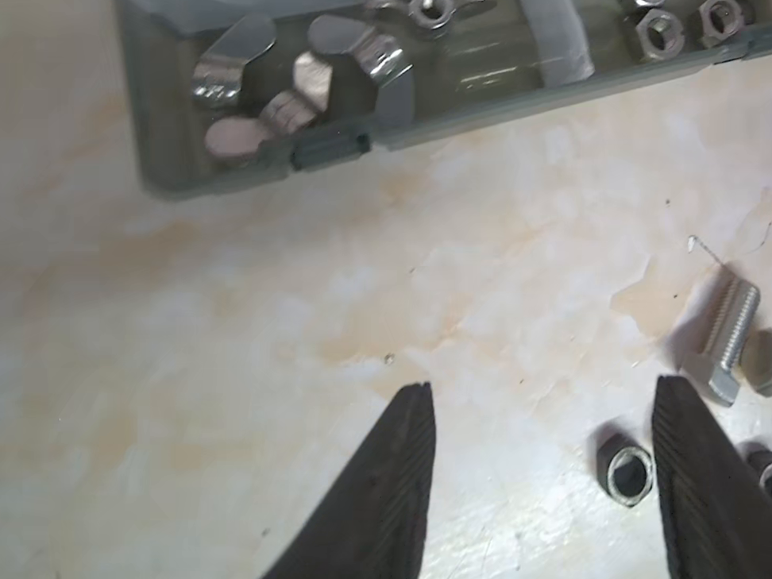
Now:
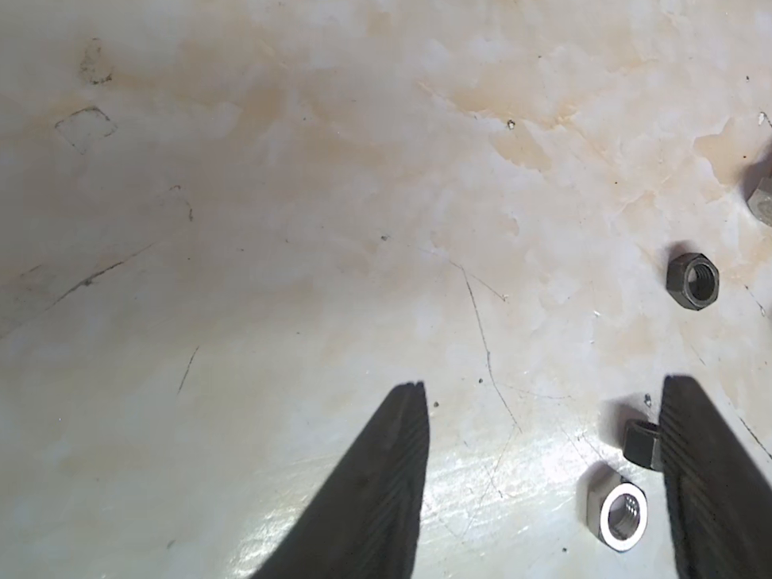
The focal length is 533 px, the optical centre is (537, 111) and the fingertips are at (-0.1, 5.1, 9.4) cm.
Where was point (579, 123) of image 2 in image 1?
[468, 329]
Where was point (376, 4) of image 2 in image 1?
[218, 282]
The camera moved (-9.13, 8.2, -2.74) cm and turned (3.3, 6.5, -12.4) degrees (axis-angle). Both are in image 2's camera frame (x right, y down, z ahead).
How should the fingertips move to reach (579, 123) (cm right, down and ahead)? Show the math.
In image 1: (468, 329)
Lens distortion: small
With the camera's turn undone = (468, 329) rotated by (-3.3, -6.5, 12.4) degrees = (352, 344)
Parallax in x = 352 - 579 = -227 px
Pixels from centre = 352 - 537 = -185 px
Depth = (focal length · move right - pixels from centre · move ahead) / parallax = (533 · (-9.13) - (-185) · (-2.74)) / (-227) = (-4866.29 - 506.9) / (-227) = -5373.19 / (-227) = 23.7 cm
Right of the camera = (x - centre x) · depth / focal length = (579 - 537) · 23.7 / 533 = 1.9 cm
Down from the camera = (y - centre y) · depth / focal length = (123 - 111) · 23.7 / 533 = 0.5 cm
Offset = (right, down, depth) - fingertips = (1.9, 0.5, 23.7) - (-0.1, 5.1, 9.4) = (2.0, -4.6, 14.3) cm
Between the fingers? no
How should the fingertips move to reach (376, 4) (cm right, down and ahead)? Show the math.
In image 1: (218, 282)
Lens distortion: small
With the camera's turn undone = (218, 282) rotated by (-3.3, -6.5, 12.4) degrees = (86, 245)
Parallax in x = 86 - 376 = -290 px
Pixels from centre = 86 - 537 = -451 px
Depth = (focal length · move right - pixels from centre · move ahead) / parallax = (533 · (-9.13) - (-451) · (-2.74)) / (-290) = (-4866.29 - 1235.74) / (-290) = -6102.03 / (-290) = 21.0 cm
Right of the camera ≈ -6.4 cm
Down from the camera ≈ -3.9 cm
Offset = (right, down, depth) - fingertips = (-6.4, -3.9, 21.0) - (-0.1, 5.1, 9.4) = (-6.3, -9.0, 11.6) cm
Between the fingers? no
